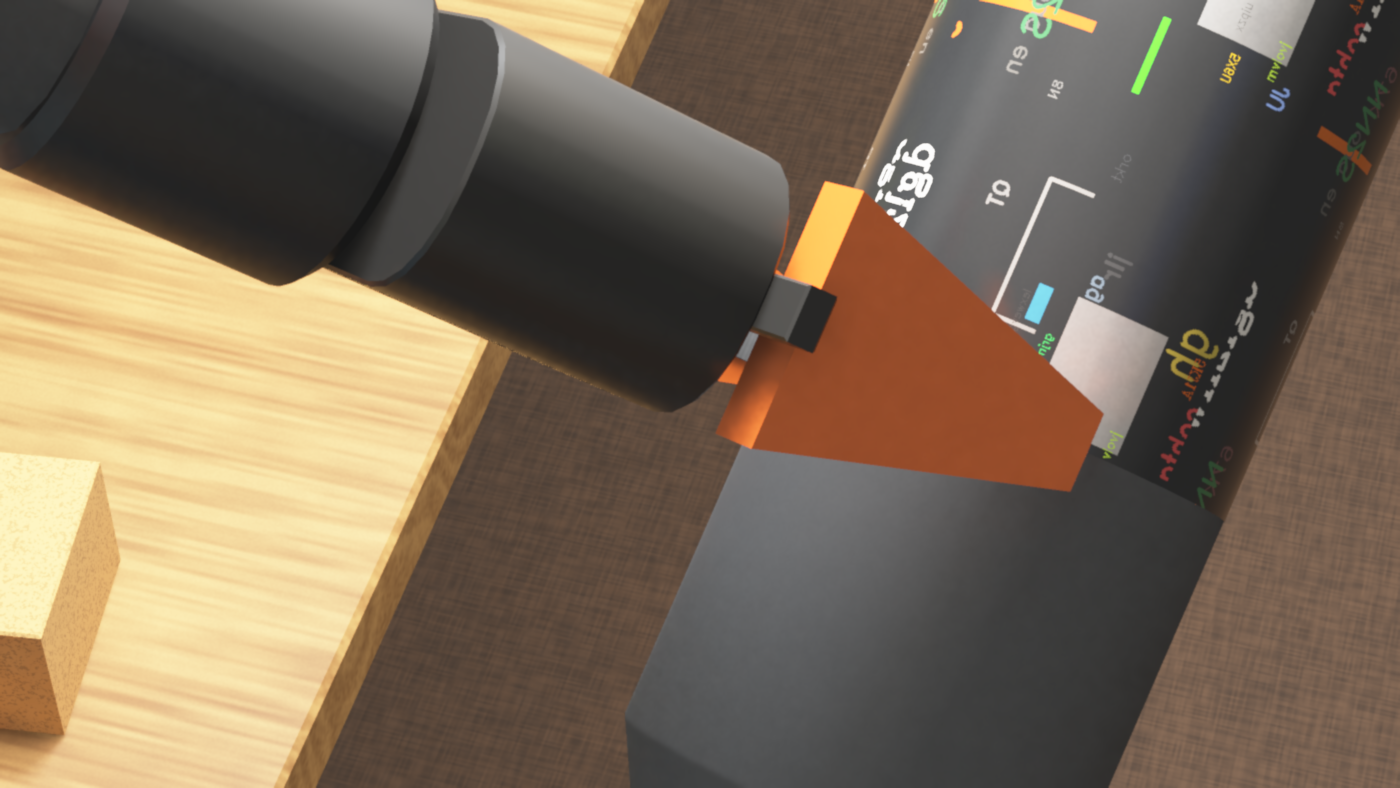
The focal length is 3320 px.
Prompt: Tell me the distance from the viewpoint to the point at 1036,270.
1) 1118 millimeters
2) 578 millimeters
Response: 2

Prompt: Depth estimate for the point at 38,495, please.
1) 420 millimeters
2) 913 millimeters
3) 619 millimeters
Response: 2

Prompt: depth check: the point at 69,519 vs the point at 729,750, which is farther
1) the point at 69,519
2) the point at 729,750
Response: 1

